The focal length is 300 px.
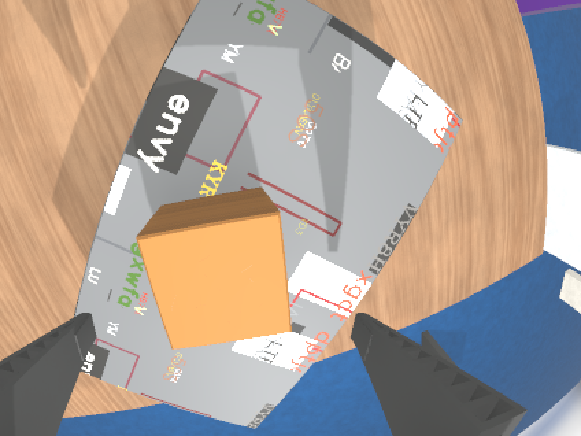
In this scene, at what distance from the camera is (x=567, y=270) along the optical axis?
5.934 ft

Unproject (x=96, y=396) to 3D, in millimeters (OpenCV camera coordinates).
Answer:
(-195, 182, 227)

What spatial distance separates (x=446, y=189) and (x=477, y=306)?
180.1 cm

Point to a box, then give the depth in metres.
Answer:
[288,137], 0.118 metres

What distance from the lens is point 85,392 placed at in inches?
8.78

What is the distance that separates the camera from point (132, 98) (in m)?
0.173

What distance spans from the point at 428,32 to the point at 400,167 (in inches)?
6.35

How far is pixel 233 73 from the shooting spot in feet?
0.350

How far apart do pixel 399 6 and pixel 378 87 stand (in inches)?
5.62

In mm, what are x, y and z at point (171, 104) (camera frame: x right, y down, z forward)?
(-43, -44, 105)

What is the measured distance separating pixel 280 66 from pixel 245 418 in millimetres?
189

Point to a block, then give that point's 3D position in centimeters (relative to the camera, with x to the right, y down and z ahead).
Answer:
(218, 268), at (-2.0, 1.4, 8.3)

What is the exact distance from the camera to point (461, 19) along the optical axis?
0.204 m

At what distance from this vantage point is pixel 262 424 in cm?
152.2

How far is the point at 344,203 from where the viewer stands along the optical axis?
5.13 inches

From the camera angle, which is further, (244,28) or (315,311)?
(315,311)

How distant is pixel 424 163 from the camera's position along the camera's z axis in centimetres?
13.4
